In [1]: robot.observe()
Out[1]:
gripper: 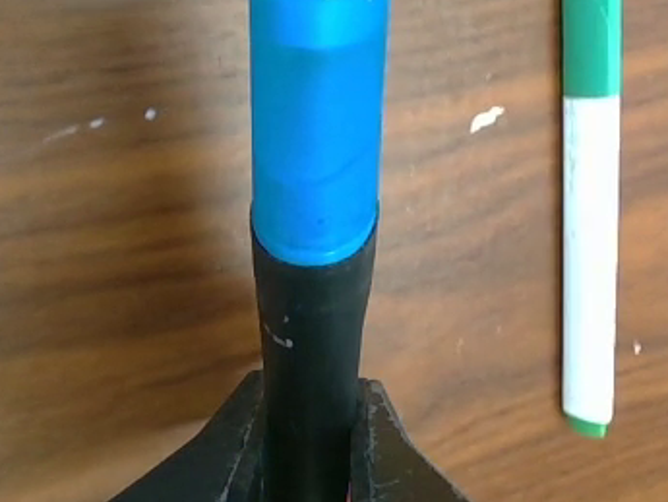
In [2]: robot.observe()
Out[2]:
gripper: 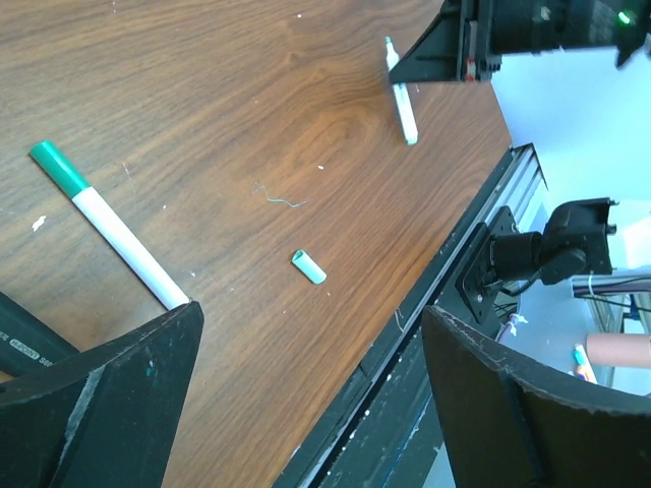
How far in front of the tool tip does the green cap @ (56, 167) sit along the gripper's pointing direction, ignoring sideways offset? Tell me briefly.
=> 0.089m.
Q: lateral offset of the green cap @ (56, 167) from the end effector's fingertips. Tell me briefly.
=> Estimate: 0.136m to the left.
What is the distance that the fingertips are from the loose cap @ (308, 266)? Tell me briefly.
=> Around 0.171m to the loose cap @ (308, 266).
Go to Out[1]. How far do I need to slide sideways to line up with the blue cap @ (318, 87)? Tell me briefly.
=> Around 0.004m to the right.
